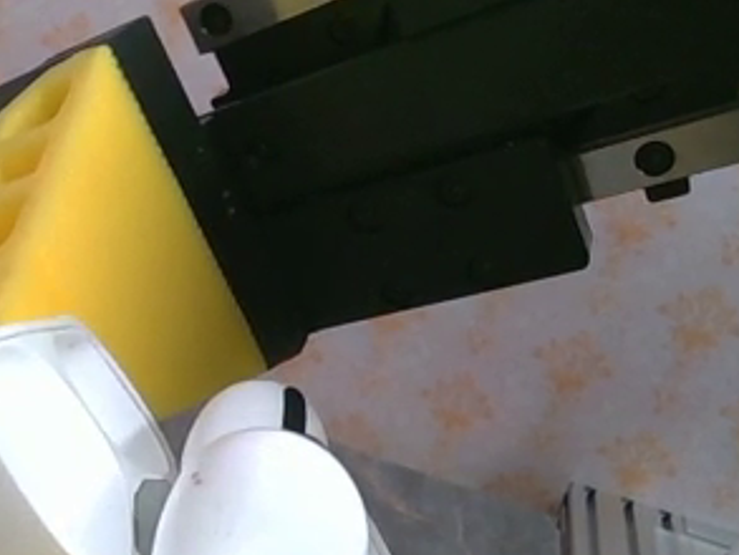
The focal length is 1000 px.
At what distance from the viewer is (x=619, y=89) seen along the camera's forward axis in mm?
150

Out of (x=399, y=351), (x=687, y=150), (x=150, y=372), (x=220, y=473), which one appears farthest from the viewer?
(x=399, y=351)

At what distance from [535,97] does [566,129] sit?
0.42 inches

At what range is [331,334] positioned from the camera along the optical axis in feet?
2.562

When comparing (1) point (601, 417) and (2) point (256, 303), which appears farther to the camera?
(1) point (601, 417)

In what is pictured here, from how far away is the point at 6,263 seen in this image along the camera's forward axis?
4.45 inches

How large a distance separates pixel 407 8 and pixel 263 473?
102 millimetres

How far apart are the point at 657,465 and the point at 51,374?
2.482 feet

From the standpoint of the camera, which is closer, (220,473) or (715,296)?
(220,473)

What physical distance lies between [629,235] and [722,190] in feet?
0.219

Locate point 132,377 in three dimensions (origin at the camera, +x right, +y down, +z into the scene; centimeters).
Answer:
(-3.1, 1.3, 12.7)

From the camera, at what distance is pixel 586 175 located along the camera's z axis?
0.164 meters

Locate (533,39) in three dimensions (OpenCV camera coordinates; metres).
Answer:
(0.024, -0.035, 0.150)

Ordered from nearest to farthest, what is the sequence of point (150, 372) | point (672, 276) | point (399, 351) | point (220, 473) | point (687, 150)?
1. point (220, 473)
2. point (150, 372)
3. point (687, 150)
4. point (672, 276)
5. point (399, 351)

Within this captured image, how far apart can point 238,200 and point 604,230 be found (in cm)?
58.6

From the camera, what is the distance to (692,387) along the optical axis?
0.750m

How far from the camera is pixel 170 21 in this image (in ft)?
2.366

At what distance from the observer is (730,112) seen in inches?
6.10

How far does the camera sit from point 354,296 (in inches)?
6.85

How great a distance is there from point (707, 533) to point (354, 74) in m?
0.699

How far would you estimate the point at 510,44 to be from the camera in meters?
0.151

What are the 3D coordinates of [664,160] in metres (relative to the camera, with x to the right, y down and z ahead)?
(0.046, -0.018, 0.161)
